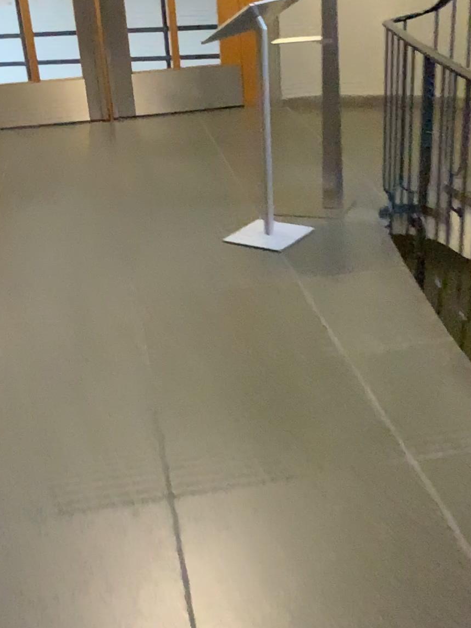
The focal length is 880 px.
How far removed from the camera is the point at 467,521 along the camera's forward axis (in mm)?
2229

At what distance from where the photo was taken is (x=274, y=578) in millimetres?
2091

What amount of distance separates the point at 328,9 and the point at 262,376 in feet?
6.49

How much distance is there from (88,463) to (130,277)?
139 centimetres

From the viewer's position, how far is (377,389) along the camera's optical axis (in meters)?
2.85

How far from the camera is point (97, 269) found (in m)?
3.94

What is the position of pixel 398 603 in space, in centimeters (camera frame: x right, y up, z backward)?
(37, -65, -199)

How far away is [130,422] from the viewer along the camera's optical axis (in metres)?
2.77

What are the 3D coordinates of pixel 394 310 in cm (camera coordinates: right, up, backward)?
(61, 1, -337)

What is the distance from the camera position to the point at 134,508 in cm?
237

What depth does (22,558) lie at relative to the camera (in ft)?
7.24

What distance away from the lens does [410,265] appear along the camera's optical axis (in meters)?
3.70

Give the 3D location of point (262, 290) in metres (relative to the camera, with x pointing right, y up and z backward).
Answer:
(0.11, 0.10, -3.62)

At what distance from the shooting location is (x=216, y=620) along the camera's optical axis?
1.98 m
